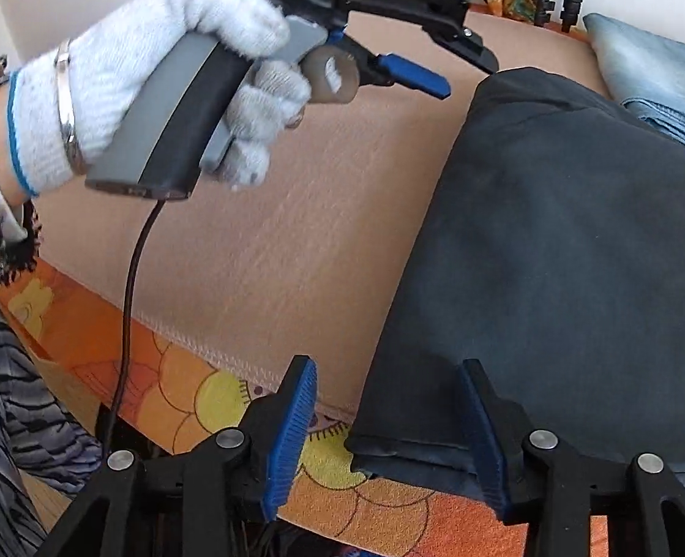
Is the orange floral sheet located at (185,375) more remote from the camera than the pink blanket located at (281,228)? (Y/N) -> N
Please compare the spot at (107,91) and the spot at (517,111) and say which is nearer to the camera. Tell me briefly. -> The spot at (107,91), it seems.
How far into the scene is the spot at (224,1), counting from the camera? Tell me briefly. -> It's roughly 4.6 in from the lens.
